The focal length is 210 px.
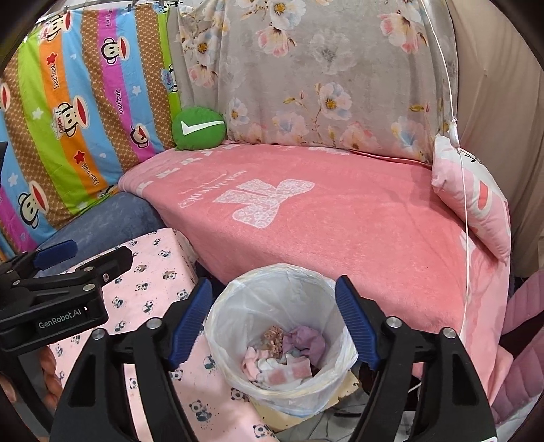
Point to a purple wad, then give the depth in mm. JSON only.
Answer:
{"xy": [305, 342], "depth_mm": 413}

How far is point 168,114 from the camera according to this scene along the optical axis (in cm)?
104.7

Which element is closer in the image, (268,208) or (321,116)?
(268,208)

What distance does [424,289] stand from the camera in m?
0.290

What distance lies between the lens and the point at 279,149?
0.971m

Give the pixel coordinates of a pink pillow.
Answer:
[476, 204]

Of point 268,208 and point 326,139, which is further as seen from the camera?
point 326,139

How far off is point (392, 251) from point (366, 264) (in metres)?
0.072

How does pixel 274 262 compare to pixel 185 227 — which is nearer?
pixel 274 262

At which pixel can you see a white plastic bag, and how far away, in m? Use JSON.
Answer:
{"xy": [234, 305], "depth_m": 0.371}

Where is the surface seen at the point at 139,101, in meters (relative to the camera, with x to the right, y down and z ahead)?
(-0.744, -0.711, 0.838)

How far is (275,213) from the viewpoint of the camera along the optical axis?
51.2 centimetres

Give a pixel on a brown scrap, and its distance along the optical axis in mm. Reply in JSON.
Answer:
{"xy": [274, 337], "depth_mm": 469}

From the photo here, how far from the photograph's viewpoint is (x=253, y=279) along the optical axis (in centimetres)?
39.1

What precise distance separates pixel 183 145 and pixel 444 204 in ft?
4.425

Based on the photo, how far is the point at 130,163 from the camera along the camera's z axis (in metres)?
0.950

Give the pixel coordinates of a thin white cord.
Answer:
[462,170]

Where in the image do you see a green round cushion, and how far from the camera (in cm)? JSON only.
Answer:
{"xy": [199, 127], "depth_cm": 112.1}

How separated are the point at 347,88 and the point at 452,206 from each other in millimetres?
603

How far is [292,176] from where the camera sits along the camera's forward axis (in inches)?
27.00

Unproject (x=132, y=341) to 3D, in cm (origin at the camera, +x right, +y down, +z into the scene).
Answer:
(-5.9, 4.7, 6.4)

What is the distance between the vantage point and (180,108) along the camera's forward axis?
111.0 cm

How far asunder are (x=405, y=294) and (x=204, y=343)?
1.126 ft
